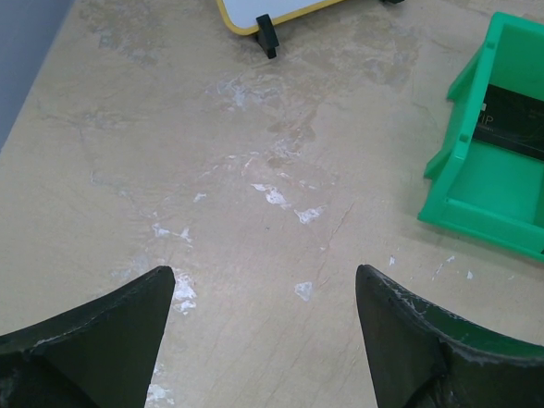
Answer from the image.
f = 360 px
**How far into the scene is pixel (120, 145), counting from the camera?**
roughly 37.3 cm

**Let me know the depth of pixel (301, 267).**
roughly 32.8 cm

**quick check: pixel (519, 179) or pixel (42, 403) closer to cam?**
pixel (42, 403)

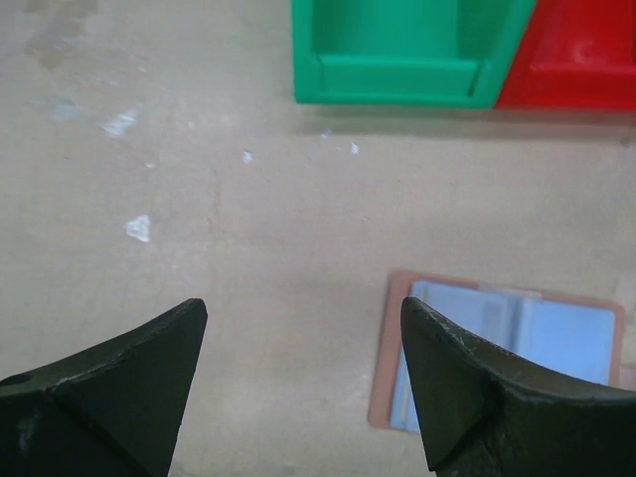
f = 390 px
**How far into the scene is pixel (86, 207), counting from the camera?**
roughly 25.1 cm

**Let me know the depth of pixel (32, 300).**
roughly 24.9 cm

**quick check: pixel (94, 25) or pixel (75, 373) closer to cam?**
pixel (75, 373)

